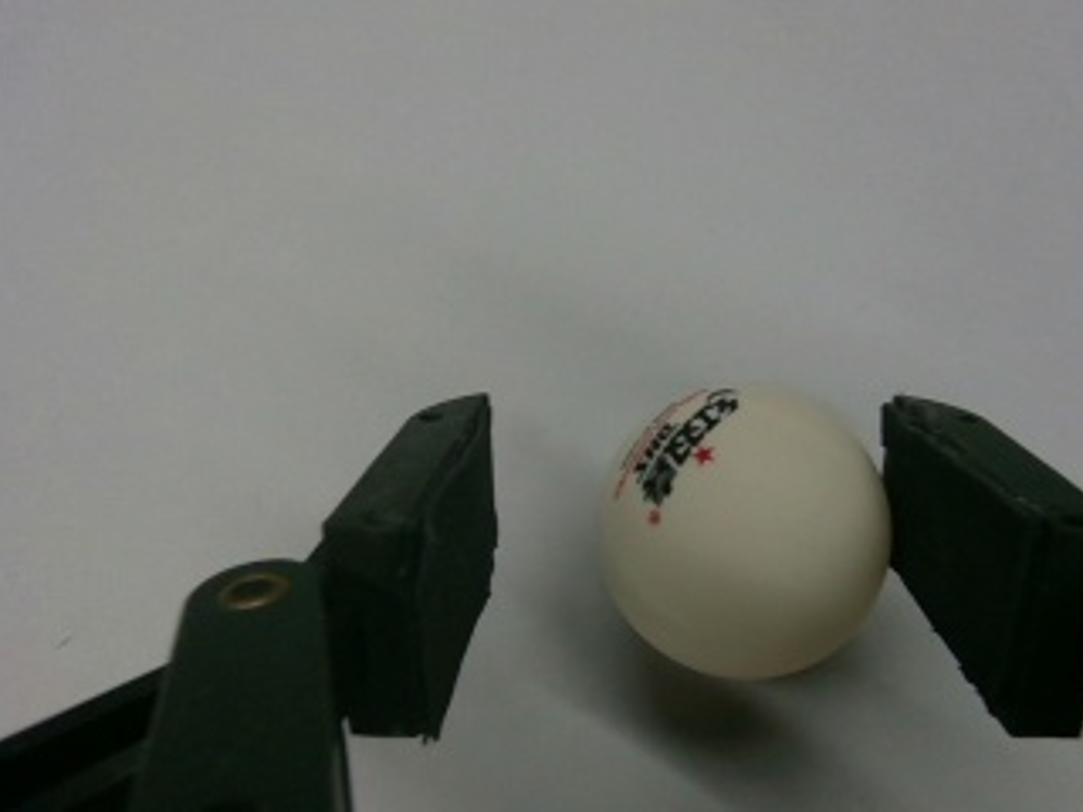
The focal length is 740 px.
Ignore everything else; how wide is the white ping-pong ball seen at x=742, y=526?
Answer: approximately 3.1 centimeters
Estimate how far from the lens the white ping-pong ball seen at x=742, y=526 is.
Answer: approximately 8.7 centimeters
